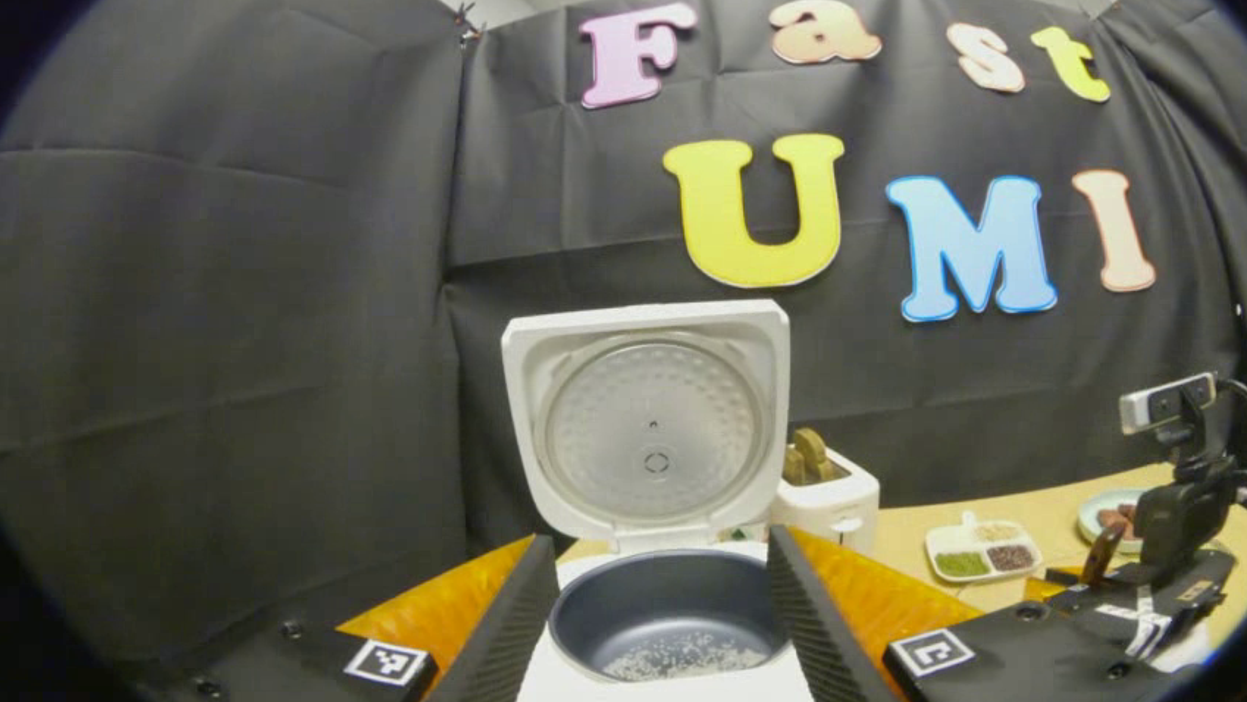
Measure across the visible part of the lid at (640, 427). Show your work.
Real size ≈ 25.7 cm
Edges: (518, 440), (784, 413)
Size in the image = sqrt((784 - 518)^2 + (440 - 413)^2) = 267 px
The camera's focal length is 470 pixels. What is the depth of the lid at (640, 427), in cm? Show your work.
Depth = focal length * real size / size in the image = 470 * 25.7 / 267 = 45.2 cm
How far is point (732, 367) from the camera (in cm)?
42.4
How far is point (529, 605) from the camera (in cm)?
11.1
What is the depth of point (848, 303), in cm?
84.7
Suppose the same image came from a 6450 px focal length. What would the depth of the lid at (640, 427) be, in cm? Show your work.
Depth = focal length * real size / size in the image = 6450 * 25.7 / 267 = 620.8 cm
